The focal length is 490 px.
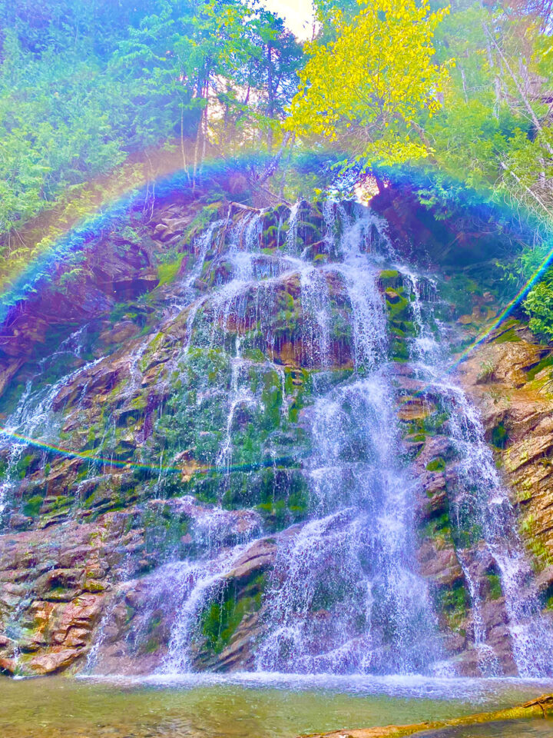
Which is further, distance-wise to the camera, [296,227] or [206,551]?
[296,227]

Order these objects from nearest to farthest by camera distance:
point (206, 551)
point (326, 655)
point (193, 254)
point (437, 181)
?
point (326, 655) < point (206, 551) < point (437, 181) < point (193, 254)

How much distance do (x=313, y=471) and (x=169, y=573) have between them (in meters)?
3.90

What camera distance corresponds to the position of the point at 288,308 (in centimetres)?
1556

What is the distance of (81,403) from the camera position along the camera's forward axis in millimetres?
14141

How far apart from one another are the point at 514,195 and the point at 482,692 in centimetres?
1330

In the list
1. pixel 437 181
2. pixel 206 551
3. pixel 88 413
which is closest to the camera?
pixel 206 551

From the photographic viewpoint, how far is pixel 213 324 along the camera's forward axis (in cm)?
1555

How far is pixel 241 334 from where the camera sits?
15430mm

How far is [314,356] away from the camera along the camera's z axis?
15039mm

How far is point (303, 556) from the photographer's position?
993 cm

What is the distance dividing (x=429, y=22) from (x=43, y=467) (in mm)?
18076

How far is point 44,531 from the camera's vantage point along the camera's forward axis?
11.6 metres

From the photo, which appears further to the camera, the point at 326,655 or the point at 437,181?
the point at 437,181

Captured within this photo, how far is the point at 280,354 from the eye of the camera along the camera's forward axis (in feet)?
49.6

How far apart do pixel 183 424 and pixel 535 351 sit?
31.9 feet

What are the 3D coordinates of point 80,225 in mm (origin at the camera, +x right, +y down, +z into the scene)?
(-7229, -5277, 18062)

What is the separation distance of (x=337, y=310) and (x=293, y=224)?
604 centimetres

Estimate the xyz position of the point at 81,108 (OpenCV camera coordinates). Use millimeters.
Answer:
(-8358, -11193, 21047)

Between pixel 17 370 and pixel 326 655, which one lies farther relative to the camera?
pixel 17 370

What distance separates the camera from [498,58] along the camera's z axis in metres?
18.5

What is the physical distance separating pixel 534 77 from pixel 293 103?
30.7ft

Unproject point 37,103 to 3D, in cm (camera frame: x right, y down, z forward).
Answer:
(-1013, -1124, 2077)
